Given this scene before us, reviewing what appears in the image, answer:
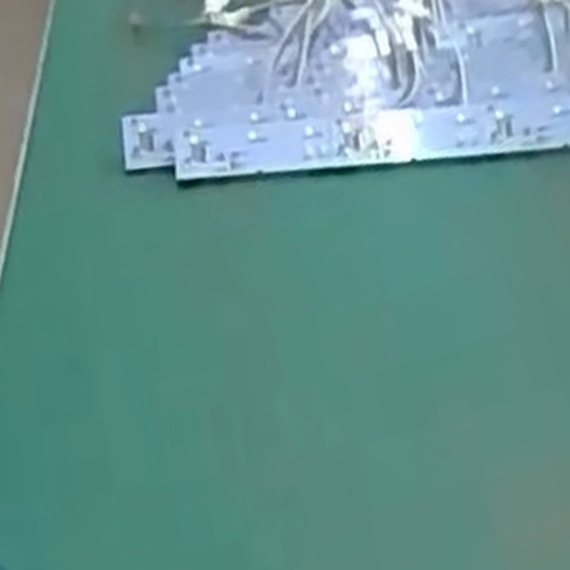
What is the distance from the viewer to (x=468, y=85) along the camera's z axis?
1.801 feet

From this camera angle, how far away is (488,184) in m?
0.53

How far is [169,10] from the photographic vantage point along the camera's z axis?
2.192 ft

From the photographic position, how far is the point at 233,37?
24.05 inches

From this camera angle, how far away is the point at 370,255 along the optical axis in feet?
1.72

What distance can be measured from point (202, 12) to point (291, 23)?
0.291 ft

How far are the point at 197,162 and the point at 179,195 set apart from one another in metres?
0.02

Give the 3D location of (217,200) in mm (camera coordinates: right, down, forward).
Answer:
(-28, -35, 529)

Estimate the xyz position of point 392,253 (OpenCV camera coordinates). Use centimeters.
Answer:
(4.5, -1.3, 52.4)

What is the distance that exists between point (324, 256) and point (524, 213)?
0.284 feet

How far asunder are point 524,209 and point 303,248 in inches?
3.75

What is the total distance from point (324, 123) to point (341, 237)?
50mm

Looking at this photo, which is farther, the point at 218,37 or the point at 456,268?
the point at 218,37

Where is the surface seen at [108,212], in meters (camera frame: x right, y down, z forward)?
(-0.075, -0.031, 0.541)

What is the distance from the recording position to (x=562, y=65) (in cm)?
55.2

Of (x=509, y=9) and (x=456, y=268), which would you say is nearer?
(x=456, y=268)

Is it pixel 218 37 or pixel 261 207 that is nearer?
pixel 261 207

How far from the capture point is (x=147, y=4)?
0.67 m

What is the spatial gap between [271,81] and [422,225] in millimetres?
99

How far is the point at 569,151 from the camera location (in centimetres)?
52.5

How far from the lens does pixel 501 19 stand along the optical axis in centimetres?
60.0
